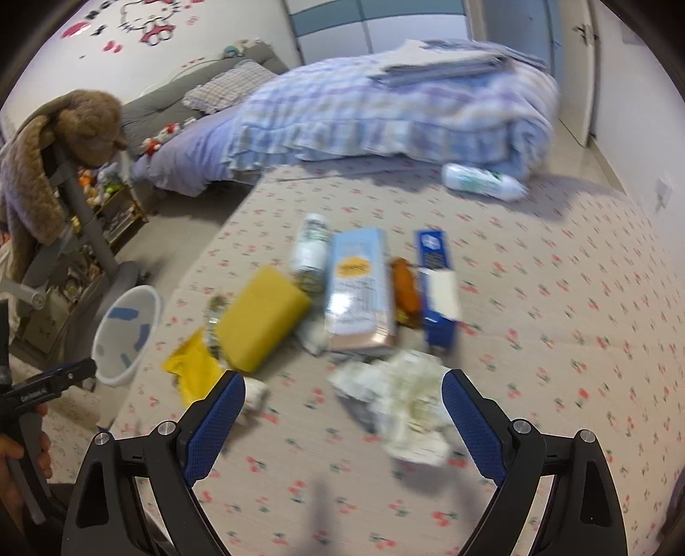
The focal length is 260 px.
Between pixel column 537, row 180 and pixel column 229, row 380, the one lying at greater depth is pixel column 537, row 180.
Along the camera's viewing axis, pixel column 418, row 506 is 0.138 meters out.
The estimated distance from pixel column 418, row 506 to pixel column 387, row 492 is 0.026 meters.
